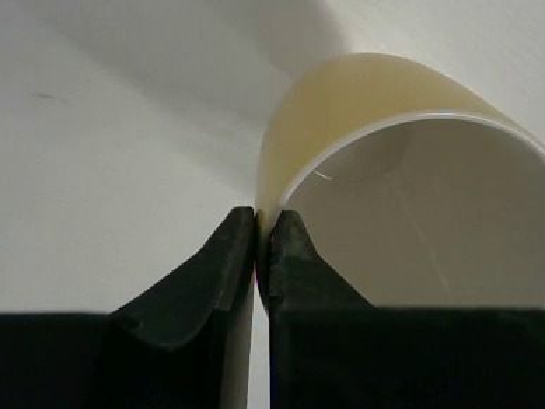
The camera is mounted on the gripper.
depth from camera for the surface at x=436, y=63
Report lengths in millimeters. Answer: In camera coordinates, the surface at x=436, y=63 has a depth of 273mm.
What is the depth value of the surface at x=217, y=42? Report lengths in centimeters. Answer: Along the camera's viewing axis, the surface at x=217, y=42 is 26cm out.
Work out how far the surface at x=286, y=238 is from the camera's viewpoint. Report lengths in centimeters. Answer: The camera is separated from the surface at x=286, y=238 by 12cm.
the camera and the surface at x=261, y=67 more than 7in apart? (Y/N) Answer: Y
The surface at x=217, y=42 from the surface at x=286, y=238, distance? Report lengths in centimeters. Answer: The surface at x=286, y=238 lies at a distance from the surface at x=217, y=42 of about 16cm.
